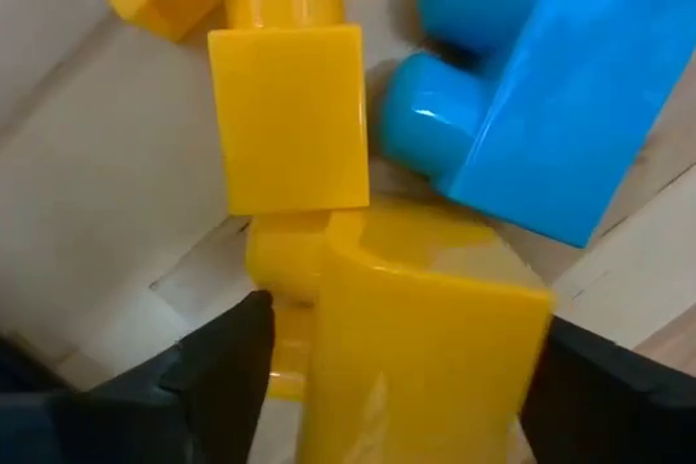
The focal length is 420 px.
Suppose the image is mirrored so that its top and bottom trade places. Is the blue block @ column 523, row 128 then on the right or left side?
(a) right
(b) left
a

To swap the blue block @ column 523, row 128 and the yellow block @ column 288, row 75, which way should someone at the camera slide the blue block @ column 523, row 128, right or left?
(a) left
(b) right
a

